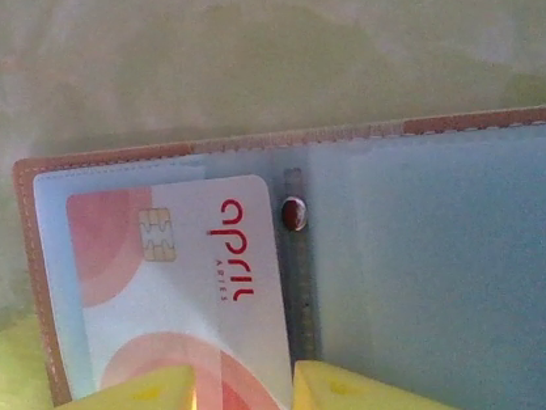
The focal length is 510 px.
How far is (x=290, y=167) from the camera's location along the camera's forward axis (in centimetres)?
9.3

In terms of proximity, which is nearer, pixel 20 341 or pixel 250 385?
pixel 250 385

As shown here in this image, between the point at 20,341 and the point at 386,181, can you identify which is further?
the point at 20,341

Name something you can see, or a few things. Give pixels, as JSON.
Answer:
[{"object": "card holder", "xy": [469, 307]}]

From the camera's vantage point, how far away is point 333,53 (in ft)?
0.30

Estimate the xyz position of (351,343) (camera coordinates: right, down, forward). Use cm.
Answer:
(1.3, 2.4, 8.9)

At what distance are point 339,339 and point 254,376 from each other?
1.9 cm

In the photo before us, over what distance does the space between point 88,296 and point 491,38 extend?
0.322 ft

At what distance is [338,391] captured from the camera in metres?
0.08

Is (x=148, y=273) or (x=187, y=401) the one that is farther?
(x=148, y=273)

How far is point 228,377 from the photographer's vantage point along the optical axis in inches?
3.94

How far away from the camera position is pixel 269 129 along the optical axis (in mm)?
101

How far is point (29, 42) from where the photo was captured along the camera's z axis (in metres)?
0.13

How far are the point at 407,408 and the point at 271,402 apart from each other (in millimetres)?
29

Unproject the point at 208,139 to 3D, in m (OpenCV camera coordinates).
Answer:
(-0.014, -0.014, 0.106)

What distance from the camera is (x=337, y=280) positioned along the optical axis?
0.09m

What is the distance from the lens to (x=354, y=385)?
0.267 ft

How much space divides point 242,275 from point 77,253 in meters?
0.05
